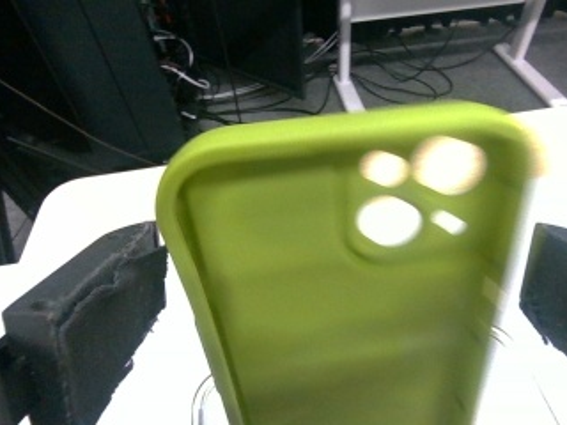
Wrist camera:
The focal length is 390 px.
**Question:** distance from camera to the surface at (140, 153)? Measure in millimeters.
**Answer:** 1268 millimeters

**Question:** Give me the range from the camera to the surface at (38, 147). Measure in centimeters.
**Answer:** 105.8 centimeters

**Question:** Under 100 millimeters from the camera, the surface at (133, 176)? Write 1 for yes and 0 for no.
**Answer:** 0

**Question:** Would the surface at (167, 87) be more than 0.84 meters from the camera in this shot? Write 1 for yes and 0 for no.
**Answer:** 1

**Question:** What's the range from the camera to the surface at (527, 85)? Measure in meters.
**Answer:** 1.438 meters

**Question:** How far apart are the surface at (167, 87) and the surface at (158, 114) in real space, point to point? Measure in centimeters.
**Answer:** 9.1 centimeters

